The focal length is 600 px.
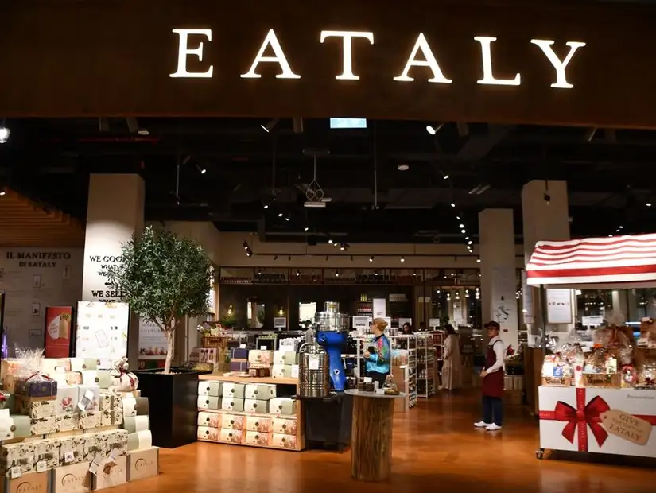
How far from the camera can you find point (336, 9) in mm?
3020

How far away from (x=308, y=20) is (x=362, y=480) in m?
4.25

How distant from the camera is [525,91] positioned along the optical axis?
2975mm

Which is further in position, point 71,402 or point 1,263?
point 1,263

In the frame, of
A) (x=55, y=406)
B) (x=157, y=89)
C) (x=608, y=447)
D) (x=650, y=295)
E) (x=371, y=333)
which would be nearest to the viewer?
(x=157, y=89)

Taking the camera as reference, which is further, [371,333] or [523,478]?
[371,333]

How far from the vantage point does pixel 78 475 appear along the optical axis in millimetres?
5180

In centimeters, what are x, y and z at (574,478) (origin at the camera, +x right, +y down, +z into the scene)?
(236, 222, 577)

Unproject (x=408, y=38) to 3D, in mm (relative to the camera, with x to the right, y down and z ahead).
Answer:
(398, -1031, 2986)

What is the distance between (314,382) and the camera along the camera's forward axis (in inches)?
264

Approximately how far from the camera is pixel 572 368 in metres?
6.65

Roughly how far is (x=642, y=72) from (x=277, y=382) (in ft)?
17.4

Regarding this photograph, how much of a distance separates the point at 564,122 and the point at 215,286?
48.6 ft

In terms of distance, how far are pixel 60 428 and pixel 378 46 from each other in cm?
417

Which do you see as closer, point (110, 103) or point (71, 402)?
point (110, 103)

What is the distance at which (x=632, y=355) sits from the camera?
21.3 ft

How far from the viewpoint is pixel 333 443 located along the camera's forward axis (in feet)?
23.4

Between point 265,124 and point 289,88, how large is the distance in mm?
4091

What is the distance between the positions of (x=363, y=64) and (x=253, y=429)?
5.40 m

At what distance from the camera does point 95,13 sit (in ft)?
9.76

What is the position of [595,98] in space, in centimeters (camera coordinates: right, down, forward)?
(134, -74, 301)

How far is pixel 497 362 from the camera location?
8492 millimetres

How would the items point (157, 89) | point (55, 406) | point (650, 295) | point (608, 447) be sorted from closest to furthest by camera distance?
1. point (157, 89)
2. point (55, 406)
3. point (608, 447)
4. point (650, 295)
